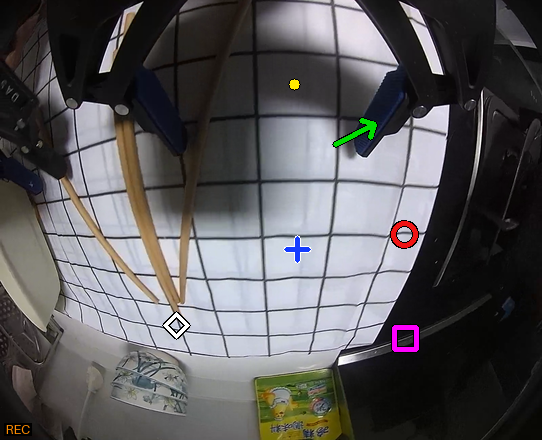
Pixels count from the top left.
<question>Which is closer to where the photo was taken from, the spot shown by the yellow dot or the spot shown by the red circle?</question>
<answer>The spot shown by the yellow dot</answer>
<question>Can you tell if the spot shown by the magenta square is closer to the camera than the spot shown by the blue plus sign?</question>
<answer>No</answer>
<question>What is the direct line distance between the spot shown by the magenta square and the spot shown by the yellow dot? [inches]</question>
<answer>14.8 inches</answer>
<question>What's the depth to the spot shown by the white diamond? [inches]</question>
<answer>7.2 inches</answer>
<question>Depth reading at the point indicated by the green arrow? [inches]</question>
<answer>3.2 inches</answer>
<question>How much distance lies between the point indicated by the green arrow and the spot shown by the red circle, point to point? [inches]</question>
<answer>3.8 inches</answer>
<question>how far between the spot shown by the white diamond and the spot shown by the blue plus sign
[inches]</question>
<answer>6.2 inches</answer>
